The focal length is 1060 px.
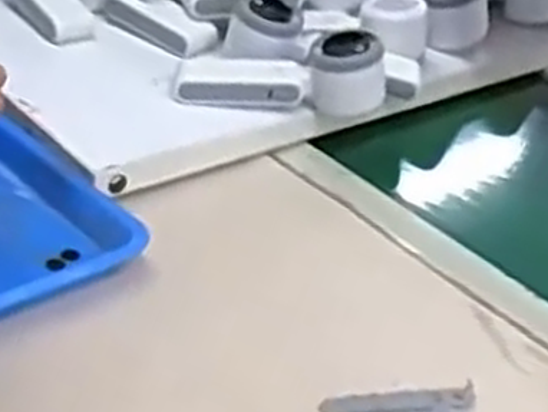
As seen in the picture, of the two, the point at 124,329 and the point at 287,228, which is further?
the point at 287,228

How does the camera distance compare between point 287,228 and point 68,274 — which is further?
point 287,228

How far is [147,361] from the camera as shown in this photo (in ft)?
2.093

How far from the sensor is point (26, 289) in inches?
26.36

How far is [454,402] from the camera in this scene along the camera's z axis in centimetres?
64.7

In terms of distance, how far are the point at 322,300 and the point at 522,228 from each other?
0.733ft

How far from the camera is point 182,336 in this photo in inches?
26.01

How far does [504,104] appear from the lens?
3.460 ft

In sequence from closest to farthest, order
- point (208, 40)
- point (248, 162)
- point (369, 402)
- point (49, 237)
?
point (369, 402), point (49, 237), point (248, 162), point (208, 40)

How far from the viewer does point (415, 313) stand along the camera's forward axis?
2.350 ft

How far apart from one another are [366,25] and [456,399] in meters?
0.408

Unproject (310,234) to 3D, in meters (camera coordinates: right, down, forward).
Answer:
(0.027, 0.021, 0.781)

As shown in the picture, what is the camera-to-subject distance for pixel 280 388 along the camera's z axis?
0.638 m

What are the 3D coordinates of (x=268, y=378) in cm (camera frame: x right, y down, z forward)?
(-0.3, 10.5, 64.3)

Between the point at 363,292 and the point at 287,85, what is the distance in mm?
216

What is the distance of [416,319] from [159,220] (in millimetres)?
198

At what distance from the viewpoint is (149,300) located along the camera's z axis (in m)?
0.690

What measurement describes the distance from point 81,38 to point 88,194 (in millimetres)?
231

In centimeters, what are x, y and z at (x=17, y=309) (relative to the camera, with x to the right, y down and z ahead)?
(-16.2, 6.5, 66.3)

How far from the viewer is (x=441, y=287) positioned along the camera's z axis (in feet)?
2.429

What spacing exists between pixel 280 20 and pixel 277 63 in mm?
50

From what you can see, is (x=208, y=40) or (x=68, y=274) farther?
(x=208, y=40)

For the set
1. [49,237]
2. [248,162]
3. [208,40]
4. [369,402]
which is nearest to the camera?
[369,402]
